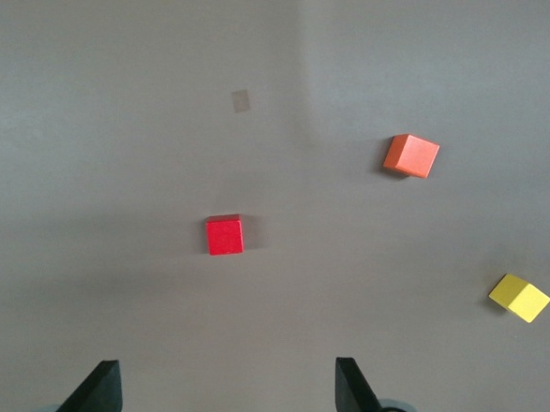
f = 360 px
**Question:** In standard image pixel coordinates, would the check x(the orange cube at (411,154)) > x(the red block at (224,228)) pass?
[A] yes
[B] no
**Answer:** A

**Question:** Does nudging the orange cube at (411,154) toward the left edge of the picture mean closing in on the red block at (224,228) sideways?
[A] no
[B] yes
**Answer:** B

